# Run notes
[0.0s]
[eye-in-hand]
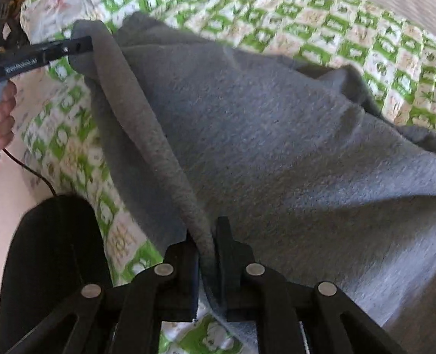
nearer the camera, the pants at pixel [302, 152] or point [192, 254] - Point [192, 254]
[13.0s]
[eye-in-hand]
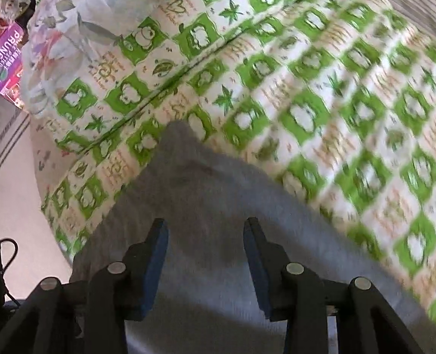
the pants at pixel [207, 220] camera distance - 165 mm
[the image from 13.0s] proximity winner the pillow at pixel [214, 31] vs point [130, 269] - Point [130, 269]
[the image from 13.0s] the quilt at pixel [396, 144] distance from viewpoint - 156 mm
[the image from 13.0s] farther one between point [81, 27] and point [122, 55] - Point [122, 55]
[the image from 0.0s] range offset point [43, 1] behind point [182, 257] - 117 mm
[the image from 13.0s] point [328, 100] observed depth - 188 mm
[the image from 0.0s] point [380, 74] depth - 208 mm
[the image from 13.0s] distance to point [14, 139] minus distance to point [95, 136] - 1071 mm
